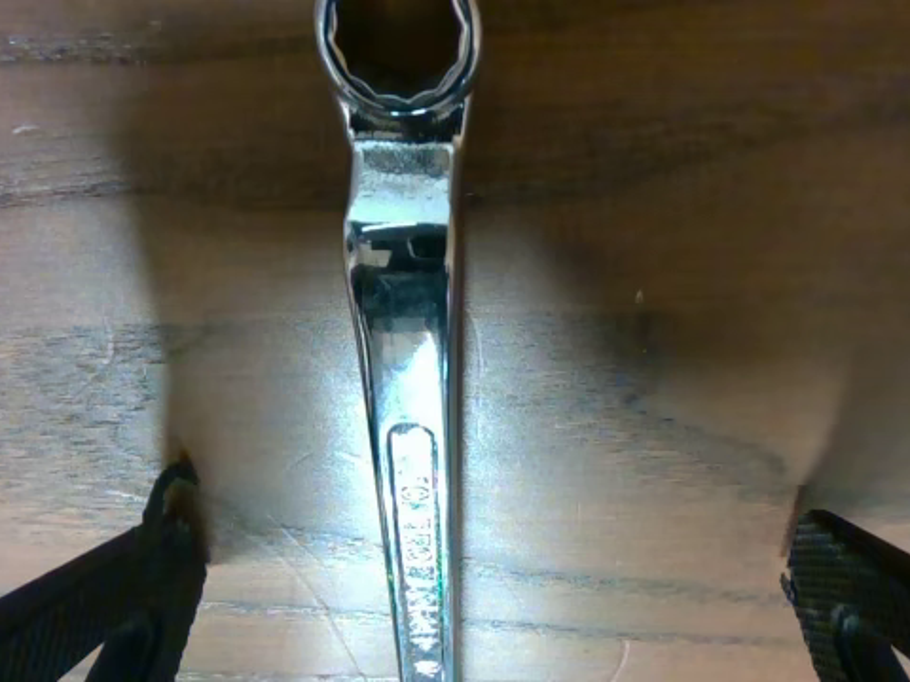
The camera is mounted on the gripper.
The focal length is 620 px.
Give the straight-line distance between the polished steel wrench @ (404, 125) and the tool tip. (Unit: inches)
2.6 inches
